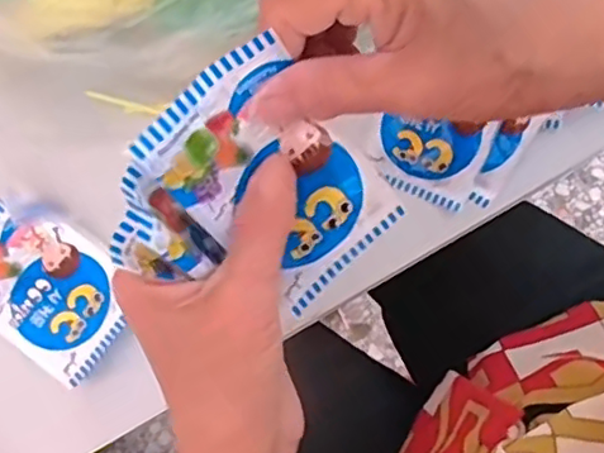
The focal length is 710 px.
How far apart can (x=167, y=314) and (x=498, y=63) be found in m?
0.14

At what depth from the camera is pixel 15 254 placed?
1.305 feet

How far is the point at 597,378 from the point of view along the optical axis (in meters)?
0.36

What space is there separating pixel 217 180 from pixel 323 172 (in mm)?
45

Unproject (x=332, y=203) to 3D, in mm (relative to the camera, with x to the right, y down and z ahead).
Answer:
(12, -9, 287)

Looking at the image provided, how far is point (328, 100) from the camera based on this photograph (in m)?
0.25

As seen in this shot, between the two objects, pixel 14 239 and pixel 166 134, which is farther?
pixel 14 239

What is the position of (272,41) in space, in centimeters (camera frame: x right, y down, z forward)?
(-1.0, -6.4, 24.3)

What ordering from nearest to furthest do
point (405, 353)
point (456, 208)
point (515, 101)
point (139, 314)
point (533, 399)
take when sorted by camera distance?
point (515, 101), point (139, 314), point (533, 399), point (456, 208), point (405, 353)

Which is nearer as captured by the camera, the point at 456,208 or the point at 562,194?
the point at 456,208

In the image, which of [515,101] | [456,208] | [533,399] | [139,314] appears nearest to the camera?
[515,101]

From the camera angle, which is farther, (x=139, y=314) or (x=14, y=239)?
(x=14, y=239)

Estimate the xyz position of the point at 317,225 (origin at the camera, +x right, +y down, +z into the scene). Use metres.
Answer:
(0.006, 0.000, 0.289)

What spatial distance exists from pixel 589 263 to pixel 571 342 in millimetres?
118

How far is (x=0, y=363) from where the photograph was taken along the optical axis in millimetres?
432

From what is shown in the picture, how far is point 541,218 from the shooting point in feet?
1.84

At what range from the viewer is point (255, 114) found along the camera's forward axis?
0.831ft

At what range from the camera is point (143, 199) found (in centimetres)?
25.1

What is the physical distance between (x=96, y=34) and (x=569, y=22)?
0.813ft

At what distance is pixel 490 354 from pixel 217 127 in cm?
28.5

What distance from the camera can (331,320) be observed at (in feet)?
3.52

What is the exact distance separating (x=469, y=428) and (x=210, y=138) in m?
0.24

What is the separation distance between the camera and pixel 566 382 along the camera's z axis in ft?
1.21
